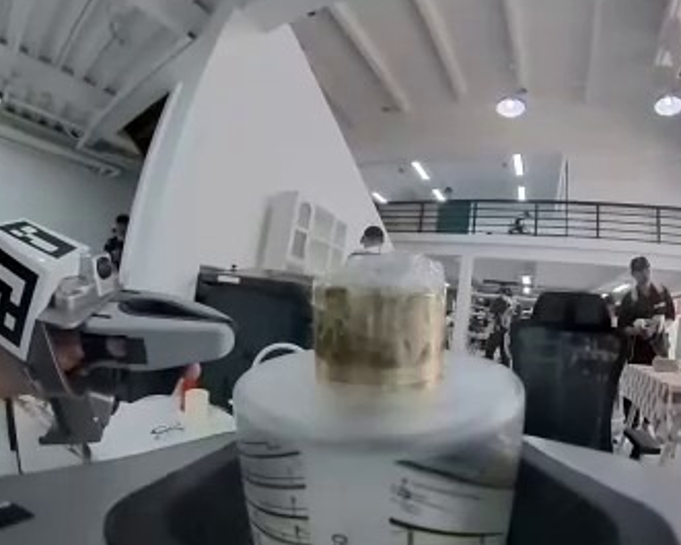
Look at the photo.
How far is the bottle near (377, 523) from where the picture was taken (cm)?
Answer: Around 5.2 centimetres.
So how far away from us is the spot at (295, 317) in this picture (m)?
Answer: Around 1.290 metres.
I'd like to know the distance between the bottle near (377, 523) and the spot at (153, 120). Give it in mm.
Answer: Around 3676 millimetres.
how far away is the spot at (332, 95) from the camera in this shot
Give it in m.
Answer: Around 6.635 metres.
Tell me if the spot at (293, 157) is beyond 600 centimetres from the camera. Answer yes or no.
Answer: No.
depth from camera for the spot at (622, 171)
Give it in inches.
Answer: Around 179.8 inches.
